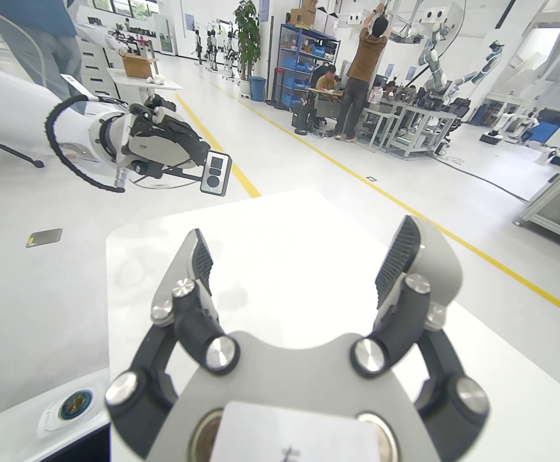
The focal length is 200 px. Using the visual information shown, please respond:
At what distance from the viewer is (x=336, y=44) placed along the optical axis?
4.40 meters

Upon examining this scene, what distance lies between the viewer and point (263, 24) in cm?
422.9

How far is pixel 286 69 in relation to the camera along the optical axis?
4421 millimetres

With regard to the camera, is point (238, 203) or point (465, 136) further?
point (465, 136)

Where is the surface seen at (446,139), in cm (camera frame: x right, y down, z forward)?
(299.9, -154.3, 392.1)

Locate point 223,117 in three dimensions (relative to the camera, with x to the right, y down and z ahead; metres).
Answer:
(-1.316, -1.775, 3.499)

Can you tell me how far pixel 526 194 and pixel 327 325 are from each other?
434.8cm

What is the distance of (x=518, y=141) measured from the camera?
4810 millimetres

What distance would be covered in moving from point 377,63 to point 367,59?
9.05 inches

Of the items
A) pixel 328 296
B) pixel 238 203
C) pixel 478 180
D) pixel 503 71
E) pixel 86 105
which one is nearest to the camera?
pixel 86 105

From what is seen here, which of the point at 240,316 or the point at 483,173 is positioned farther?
the point at 483,173

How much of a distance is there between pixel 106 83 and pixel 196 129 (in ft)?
3.38

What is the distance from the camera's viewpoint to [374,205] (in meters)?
2.08

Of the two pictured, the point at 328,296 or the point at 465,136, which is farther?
the point at 465,136

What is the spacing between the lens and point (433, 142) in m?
3.73

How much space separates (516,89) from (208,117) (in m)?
6.47

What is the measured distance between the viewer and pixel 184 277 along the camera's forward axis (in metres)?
0.08

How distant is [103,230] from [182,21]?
6482 mm

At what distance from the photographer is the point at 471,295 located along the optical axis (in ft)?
4.45

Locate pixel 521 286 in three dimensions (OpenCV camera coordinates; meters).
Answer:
(1.770, 0.553, 1.533)

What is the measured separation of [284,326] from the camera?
33.9 centimetres

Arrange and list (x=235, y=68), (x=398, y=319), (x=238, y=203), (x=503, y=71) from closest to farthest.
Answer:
(x=398, y=319)
(x=238, y=203)
(x=503, y=71)
(x=235, y=68)

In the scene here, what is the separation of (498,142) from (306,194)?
6.73 metres
